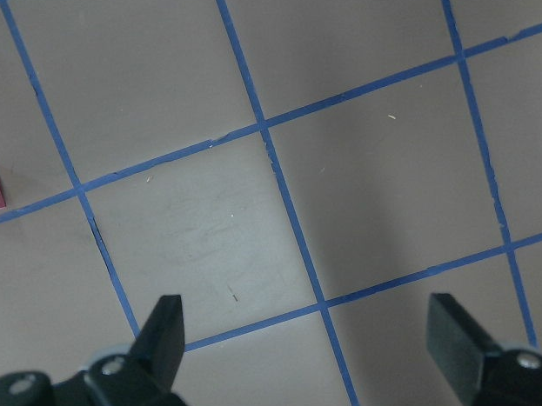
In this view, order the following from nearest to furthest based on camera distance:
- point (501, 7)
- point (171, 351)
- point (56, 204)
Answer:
point (171, 351) < point (501, 7) < point (56, 204)

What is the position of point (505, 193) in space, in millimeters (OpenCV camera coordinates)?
(282, -12, 485)

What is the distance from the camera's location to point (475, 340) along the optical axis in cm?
11.0

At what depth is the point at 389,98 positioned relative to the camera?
0.472 meters

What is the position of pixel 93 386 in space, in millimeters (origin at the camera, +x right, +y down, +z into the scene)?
(-40, 41, 92)

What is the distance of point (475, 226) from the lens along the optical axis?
49.3cm

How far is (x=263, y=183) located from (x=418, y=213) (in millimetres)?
193

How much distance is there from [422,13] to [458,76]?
0.082 meters

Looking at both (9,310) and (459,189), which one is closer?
(459,189)

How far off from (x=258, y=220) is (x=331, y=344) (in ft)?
0.615

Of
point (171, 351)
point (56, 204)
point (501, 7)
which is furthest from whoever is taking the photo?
point (56, 204)

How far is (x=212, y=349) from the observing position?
53.1cm

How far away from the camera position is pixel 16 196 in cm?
50.6

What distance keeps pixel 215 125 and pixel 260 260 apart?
0.571ft

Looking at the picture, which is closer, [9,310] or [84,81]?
[84,81]

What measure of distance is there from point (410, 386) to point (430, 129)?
331 mm

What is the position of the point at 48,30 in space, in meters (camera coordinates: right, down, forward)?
(-0.258, -0.200, 0.472)

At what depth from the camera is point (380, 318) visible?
516 mm

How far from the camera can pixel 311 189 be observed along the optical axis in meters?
0.493

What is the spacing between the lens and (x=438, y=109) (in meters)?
0.472

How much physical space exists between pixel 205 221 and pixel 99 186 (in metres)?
0.136

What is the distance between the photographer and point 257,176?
49.2 cm
